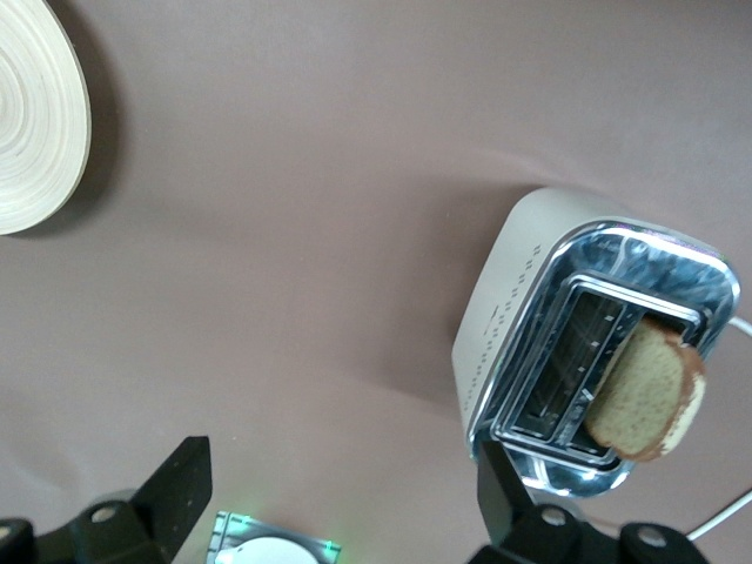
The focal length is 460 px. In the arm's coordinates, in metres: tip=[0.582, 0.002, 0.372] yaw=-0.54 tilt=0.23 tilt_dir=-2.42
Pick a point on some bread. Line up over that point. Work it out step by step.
Bread: at (643, 408)
Going straight down, the gripper lands at: (389, 228)
Gap right in the image ≈ 0.203 m
Gap up in the image ≈ -0.095 m
Image right, in the arm's axes = (cos(yaw), sin(yaw)) = (cos(-0.54), sin(-0.54)) = (0.858, -0.514)
Image up, in the arm's axes = (-sin(yaw), cos(yaw)) = (0.514, 0.858)
Move = gap right × image right + gap up × image up = 0.203 × (0.858, -0.514) + (-0.095) × (0.514, 0.858) = (0.125, -0.186) m
Target = tip + move = (0.582, 0.002) + (0.125, -0.186) = (0.707, -0.184) m
Length of the move = √(0.125² + (-0.186)²) = 0.224 m
Lined up before the move (within 0.02 m)? 0.224 ≥ 0.02, so no
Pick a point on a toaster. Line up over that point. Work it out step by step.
Toaster: at (576, 270)
Going straight down, the gripper lands at: (389, 228)
Gap right in the image ≈ 0.146 m
Gap up in the image ≈ 0.008 m, after correcting for the viewing angle (in raw pixels, the point is below the landing spot)
Image right, in the arm's axes = (cos(yaw), sin(yaw)) = (cos(-0.54), sin(-0.54)) = (0.858, -0.514)
Image up, in the arm's axes = (-sin(yaw), cos(yaw)) = (0.514, 0.858)
Move = gap right × image right + gap up × image up = 0.146 × (0.858, -0.514) + 0.008 × (0.514, 0.858) = (0.129, -0.068) m
Target = tip + move = (0.582, 0.002) + (0.129, -0.068) = (0.711, -0.066) m
Length of the move = √(0.129² + (-0.068)²) = 0.146 m
Lined up before the move (within 0.02 m)? 0.146 ≥ 0.02, so no
